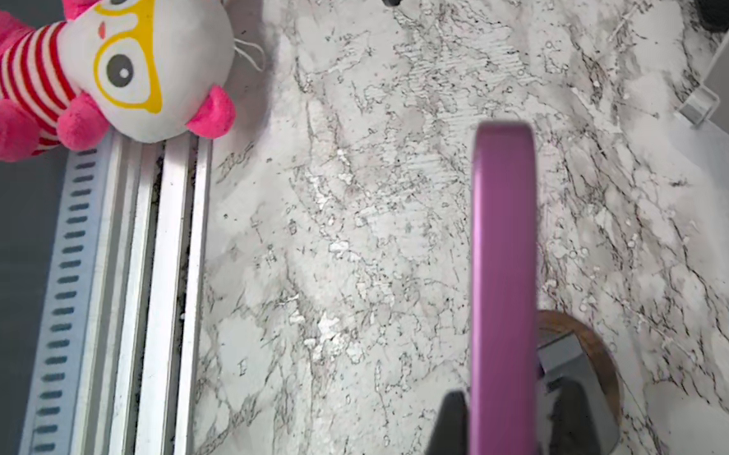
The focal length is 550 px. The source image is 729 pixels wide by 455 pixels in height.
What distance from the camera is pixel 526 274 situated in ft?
0.215

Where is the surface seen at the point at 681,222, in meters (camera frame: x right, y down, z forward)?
(0.215, -0.001, 0.348)

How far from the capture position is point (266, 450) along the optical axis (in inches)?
16.93

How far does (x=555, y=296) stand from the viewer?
374mm

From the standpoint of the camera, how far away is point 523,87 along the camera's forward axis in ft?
1.307

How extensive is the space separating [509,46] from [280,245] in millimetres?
225

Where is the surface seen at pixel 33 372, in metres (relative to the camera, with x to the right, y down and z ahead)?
(-0.234, 0.091, 0.500)

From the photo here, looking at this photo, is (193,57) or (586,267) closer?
(586,267)

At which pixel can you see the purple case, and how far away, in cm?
(502, 277), 6.6 cm

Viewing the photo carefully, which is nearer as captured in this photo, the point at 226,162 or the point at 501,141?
the point at 501,141

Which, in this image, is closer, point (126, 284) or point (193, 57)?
point (193, 57)

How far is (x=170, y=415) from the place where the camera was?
461 millimetres

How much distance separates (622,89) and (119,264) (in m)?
0.405

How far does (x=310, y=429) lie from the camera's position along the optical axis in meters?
0.422

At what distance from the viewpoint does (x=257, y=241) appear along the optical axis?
45.7 centimetres

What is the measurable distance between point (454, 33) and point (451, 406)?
14.82 inches

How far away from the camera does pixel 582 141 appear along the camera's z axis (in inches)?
14.90

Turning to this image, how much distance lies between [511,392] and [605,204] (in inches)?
13.26
